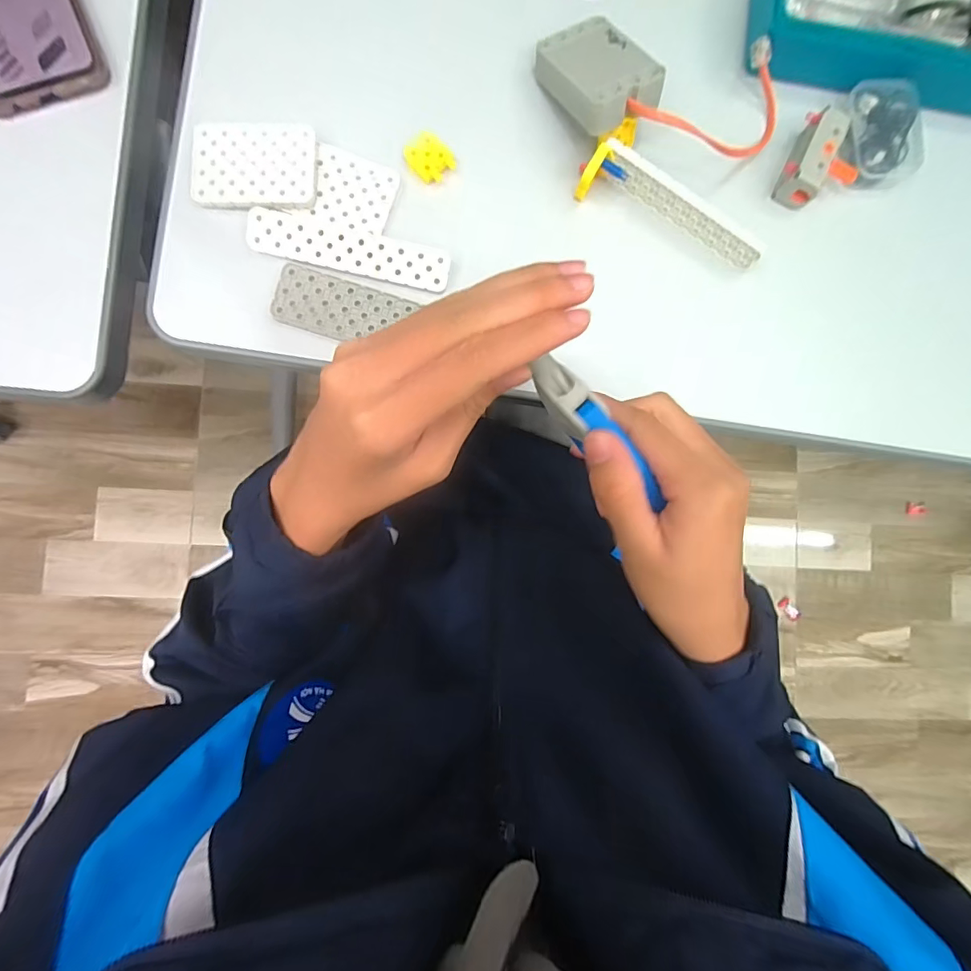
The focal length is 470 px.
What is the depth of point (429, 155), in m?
0.303
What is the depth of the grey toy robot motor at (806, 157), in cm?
31.7
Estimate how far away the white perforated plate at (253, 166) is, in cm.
29.1
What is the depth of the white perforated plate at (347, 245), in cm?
29.7
